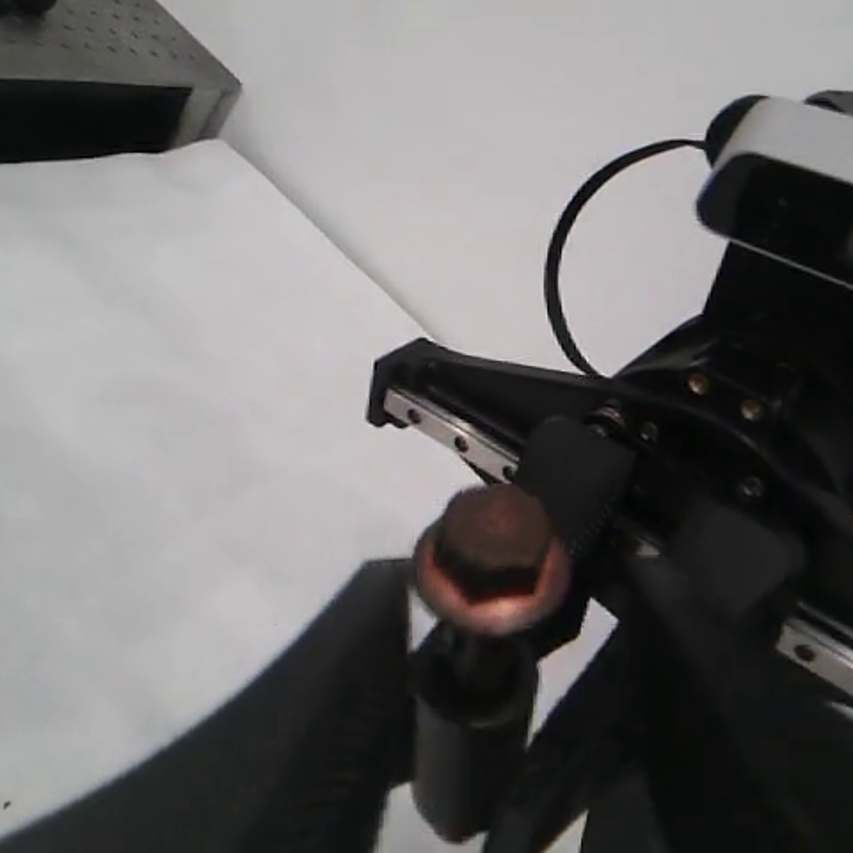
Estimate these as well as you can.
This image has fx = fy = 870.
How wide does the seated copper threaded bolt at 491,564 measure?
Just about 0.7 inches.
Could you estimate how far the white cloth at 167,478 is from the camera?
It's about 20.7 inches away.
